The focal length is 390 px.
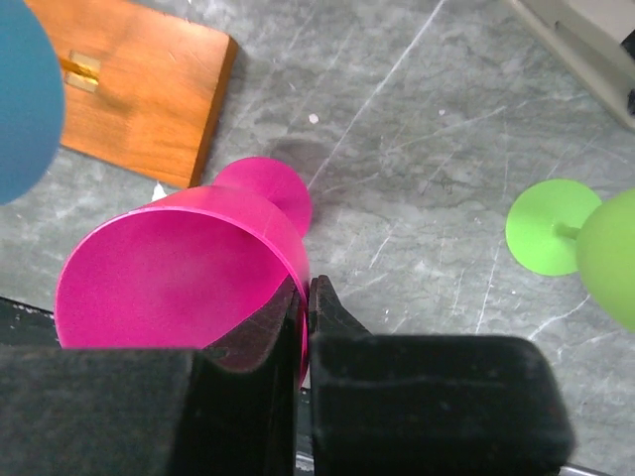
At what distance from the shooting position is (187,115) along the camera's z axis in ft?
0.964

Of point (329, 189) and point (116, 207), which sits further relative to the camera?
point (116, 207)

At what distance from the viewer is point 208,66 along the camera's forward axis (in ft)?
0.940

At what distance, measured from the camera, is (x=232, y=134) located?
1.025 ft

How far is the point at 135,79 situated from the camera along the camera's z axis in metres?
0.294

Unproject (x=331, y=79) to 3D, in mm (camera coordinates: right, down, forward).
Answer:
(5, -119, 298)

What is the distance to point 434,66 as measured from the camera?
0.289m

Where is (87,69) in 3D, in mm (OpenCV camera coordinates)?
(-180, -126, 293)

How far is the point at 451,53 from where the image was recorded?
0.286m

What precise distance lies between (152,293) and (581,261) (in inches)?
8.35

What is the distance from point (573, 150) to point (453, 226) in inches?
4.05

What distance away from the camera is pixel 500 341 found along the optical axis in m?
0.035

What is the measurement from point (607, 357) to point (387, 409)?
36.4 centimetres

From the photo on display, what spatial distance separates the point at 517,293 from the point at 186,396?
32.2 cm

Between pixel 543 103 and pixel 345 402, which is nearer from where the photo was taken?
pixel 345 402

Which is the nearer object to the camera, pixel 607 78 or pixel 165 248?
pixel 165 248

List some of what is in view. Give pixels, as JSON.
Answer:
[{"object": "green glass", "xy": [551, 226]}, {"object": "pink wine glass", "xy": [179, 288]}]

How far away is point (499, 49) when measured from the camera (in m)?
0.282
